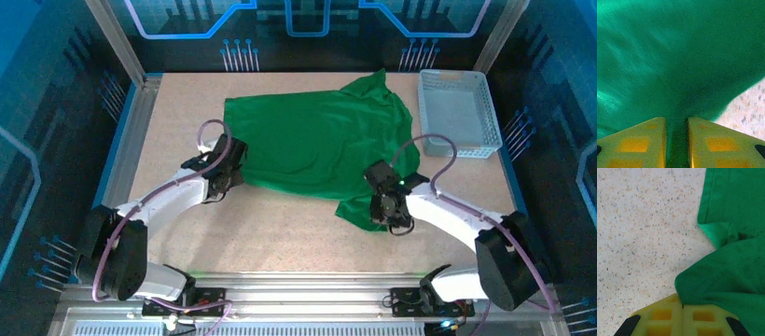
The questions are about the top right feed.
(1) Going 2 cm along the direction the fingers point: short of the shirt near (654, 27) still?
A) No
B) Yes
Solution: B
(2) Side offset from my fingertips to the shirt near (654, 27)?
Solution: left: 1.3 cm
